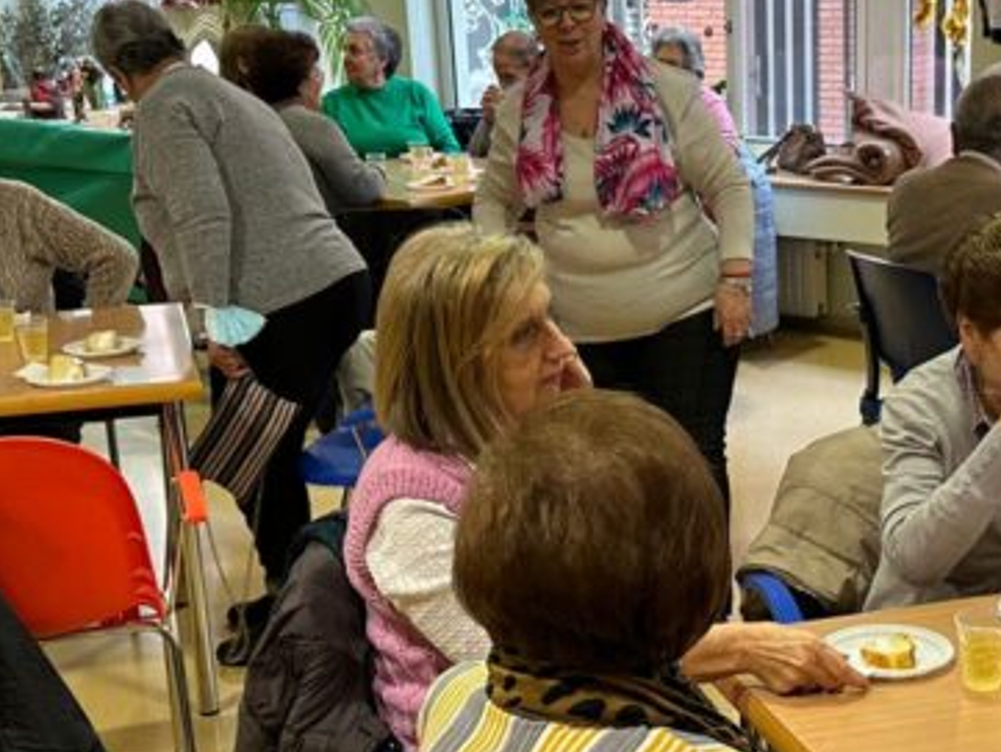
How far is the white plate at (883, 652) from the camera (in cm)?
220.1
